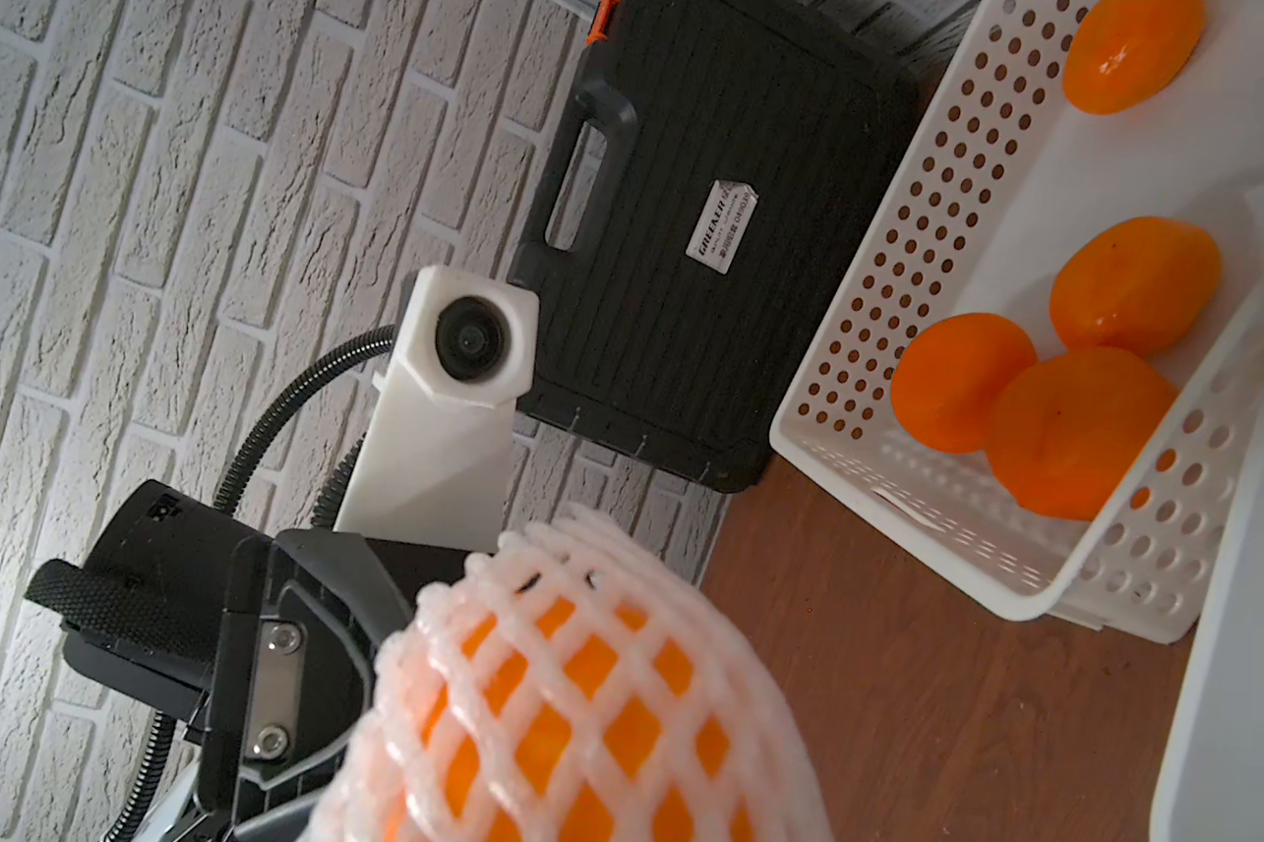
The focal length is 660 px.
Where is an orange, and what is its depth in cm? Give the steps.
Pixel: (1139, 34)
Opposite edges: (1095, 4), (1173, 78)
Span in the image = sqrt((1173 - 1095)**2 + (78 - 4)**2) = 108 px
True span ~ 5.3 cm
Distance = focal length * true span / span in the image = 660 * 5.3 / 108 = 32.4 cm
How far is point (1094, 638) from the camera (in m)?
0.300
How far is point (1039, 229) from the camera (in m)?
0.394
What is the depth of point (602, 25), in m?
0.513
